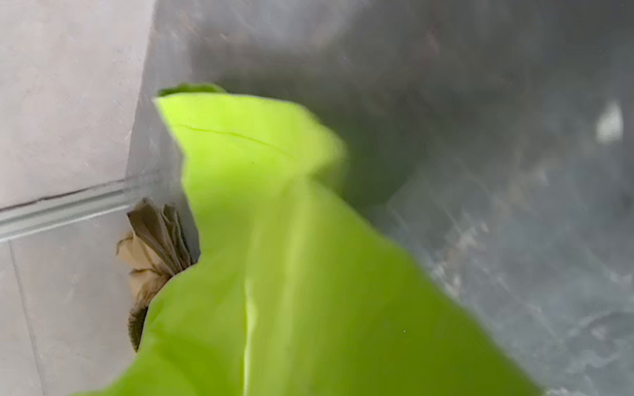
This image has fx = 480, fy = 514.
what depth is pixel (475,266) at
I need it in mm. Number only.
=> 148
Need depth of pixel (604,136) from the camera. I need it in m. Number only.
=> 0.111
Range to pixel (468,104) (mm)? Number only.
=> 136
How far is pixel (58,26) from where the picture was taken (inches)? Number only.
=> 13.7
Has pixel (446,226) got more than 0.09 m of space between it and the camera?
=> yes
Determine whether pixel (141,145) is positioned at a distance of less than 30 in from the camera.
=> yes
